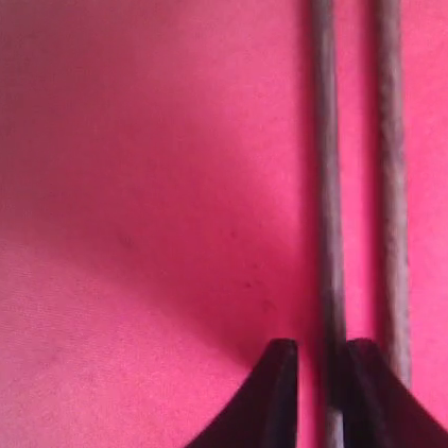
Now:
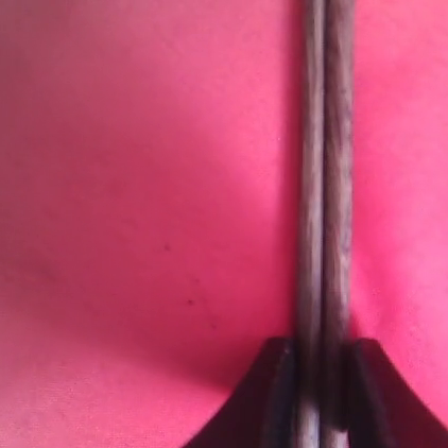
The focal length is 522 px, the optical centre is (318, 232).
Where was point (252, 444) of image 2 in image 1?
on the gripper
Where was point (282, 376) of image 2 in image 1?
on the gripper
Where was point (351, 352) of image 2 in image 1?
on the gripper
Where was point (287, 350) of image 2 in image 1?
on the gripper
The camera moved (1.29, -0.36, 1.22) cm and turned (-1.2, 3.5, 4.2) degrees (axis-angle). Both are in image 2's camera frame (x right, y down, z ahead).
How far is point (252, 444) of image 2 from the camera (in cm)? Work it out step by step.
Same point in image 1: it moves with the camera, so can't triangulate
Depth ≈ 7.5 cm
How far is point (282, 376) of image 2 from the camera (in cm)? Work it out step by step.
Same point in image 1: it moves with the camera, so can't triangulate
Depth ≈ 9.8 cm
